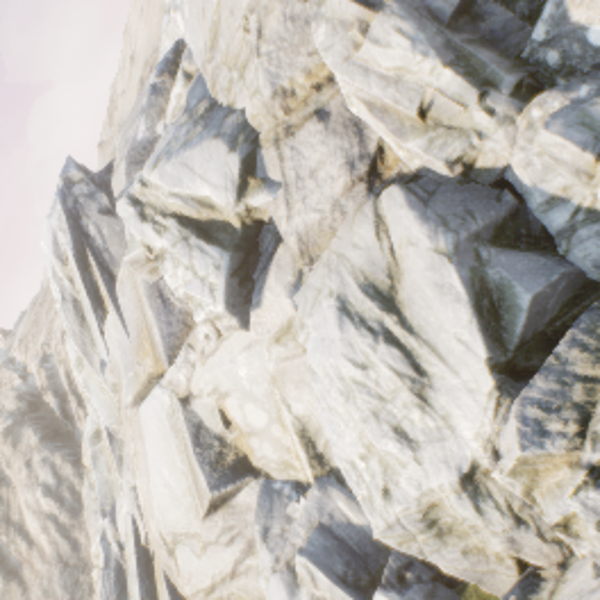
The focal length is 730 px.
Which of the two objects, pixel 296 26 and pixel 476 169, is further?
pixel 296 26

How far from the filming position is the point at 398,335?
12.8 meters

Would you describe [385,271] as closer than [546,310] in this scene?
No

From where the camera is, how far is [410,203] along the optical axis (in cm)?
1309

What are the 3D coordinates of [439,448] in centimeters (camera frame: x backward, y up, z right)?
(-1173, -237, 204)

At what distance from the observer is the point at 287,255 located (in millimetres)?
16679

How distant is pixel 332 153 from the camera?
49.5 ft

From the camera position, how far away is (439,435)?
11821mm

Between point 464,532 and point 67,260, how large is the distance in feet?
58.5

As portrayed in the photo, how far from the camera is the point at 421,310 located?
12539 mm

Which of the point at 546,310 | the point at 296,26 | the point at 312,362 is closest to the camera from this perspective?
the point at 546,310

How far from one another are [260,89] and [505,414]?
904 centimetres

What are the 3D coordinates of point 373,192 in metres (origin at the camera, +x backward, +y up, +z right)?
(-14.56, 1.92, 1.21)

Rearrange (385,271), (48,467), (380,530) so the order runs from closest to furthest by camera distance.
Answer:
(380,530) < (385,271) < (48,467)

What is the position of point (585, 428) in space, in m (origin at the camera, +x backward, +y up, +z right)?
(-9.25, -1.57, 3.19)

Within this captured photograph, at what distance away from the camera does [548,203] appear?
1174 centimetres

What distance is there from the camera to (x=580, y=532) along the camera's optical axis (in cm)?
909

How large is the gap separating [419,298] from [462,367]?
5.20 feet

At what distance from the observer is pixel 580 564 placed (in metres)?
10.9

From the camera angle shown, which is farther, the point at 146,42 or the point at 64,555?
the point at 146,42

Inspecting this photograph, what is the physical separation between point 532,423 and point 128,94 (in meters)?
51.1

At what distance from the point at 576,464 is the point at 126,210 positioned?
13619mm

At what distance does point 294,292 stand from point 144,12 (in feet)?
152
